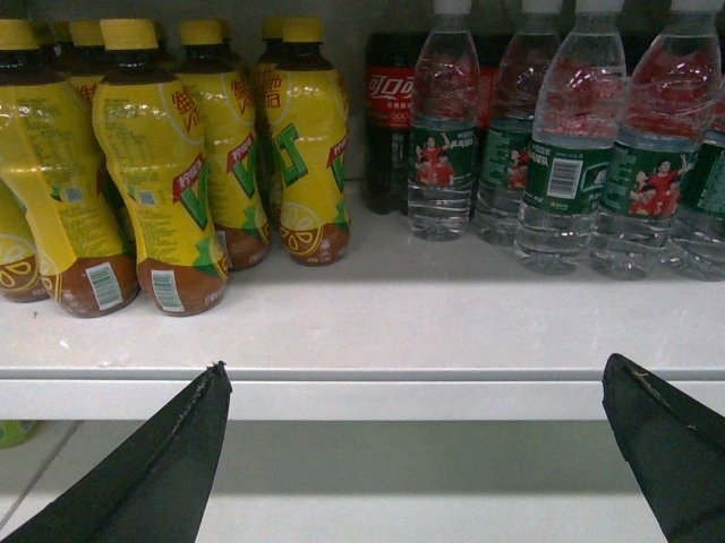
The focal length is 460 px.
Question: What's the z-distance of the surface at column 636, row 370 from the camera? Give it in m. A rough figure will do.
Answer: 0.09 metres

Question: What's the z-distance of the surface at column 529, row 294 from the camera? Give it in m. A rough figure will do.
Answer: 0.39 metres

Question: What's the z-distance of the surface at column 64, row 344 from the camera? Give it in m. A rough figure will do.
Answer: 0.33 metres

Question: What's the z-distance of the surface at column 410, row 330 from the camera? Give it in m. A rough figure will do.
Answer: 0.35 metres

Question: What's the z-distance of the surface at column 368, row 335 from the camera? Give it in m. A rough figure will do.
Answer: 0.34 metres

Question: What's the z-distance of the surface at column 599, row 122 from the camera? Give it in m. A rough figure will do.
Answer: 0.35 metres

